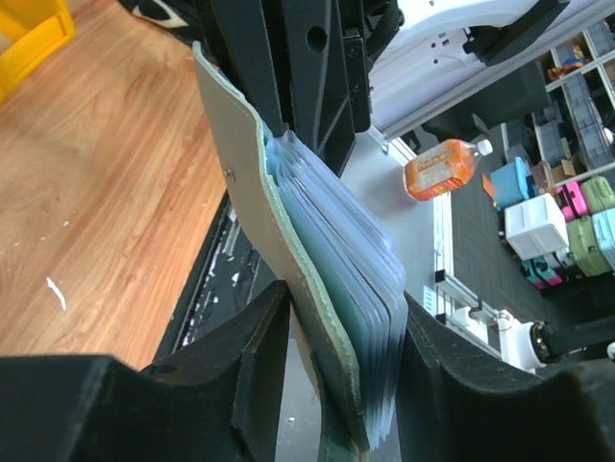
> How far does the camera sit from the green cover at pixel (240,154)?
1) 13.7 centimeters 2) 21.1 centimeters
1
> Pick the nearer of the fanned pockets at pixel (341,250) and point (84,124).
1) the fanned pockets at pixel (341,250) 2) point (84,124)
1
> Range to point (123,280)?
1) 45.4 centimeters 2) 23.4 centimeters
1
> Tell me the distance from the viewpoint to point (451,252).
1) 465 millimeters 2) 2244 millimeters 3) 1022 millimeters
3
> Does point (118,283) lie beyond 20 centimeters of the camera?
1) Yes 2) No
1
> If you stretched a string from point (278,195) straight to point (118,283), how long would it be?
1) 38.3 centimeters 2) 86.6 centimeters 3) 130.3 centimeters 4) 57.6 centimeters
1
